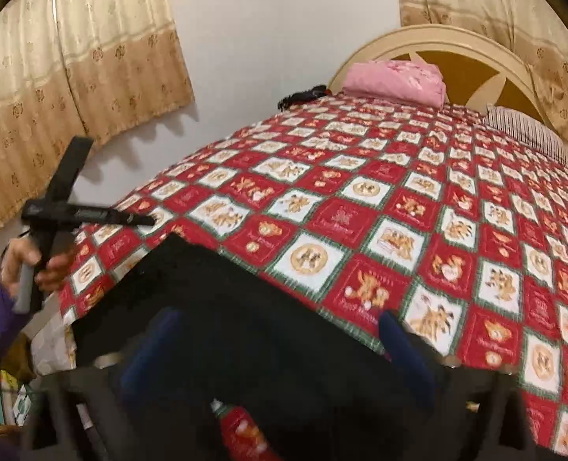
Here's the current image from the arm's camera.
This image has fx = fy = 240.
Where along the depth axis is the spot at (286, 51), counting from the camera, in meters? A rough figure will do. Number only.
1.47
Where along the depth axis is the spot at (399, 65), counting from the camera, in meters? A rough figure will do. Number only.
0.97
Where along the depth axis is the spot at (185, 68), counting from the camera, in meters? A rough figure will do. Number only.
1.07
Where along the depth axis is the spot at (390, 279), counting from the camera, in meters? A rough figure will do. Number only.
0.27
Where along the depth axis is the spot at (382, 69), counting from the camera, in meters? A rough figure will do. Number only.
0.99
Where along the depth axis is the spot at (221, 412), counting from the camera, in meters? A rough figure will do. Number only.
0.18
